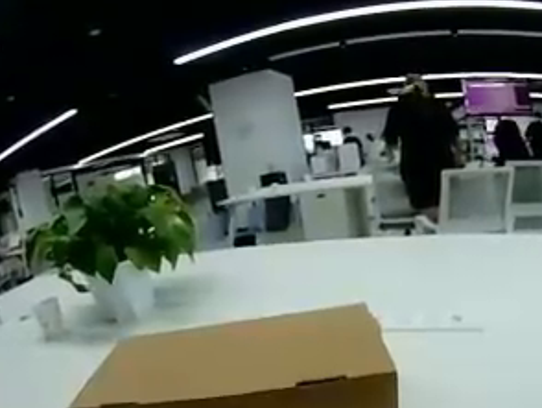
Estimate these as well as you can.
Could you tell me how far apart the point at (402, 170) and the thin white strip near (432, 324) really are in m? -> 2.39
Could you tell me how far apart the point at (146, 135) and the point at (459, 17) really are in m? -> 4.78
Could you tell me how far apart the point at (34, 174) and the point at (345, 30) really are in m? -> 5.07
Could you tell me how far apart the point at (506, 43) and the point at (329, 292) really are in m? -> 6.24
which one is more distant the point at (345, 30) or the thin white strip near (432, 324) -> point at (345, 30)
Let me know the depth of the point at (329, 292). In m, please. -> 0.73
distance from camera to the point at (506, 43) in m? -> 5.00
